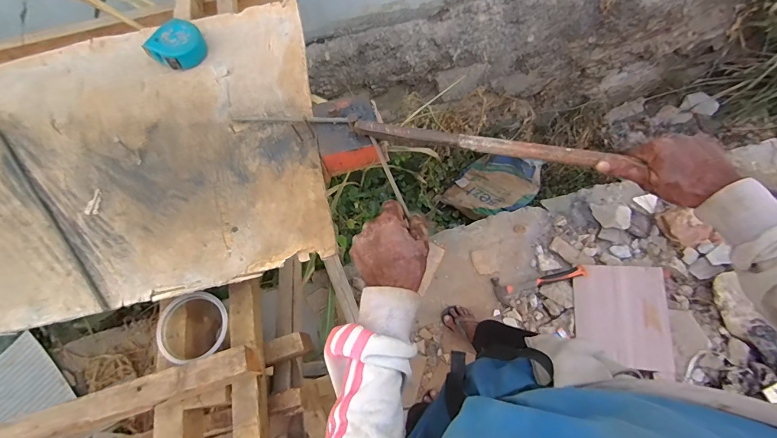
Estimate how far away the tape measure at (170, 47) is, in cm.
64.7
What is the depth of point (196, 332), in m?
0.494
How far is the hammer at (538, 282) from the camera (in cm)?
143.9
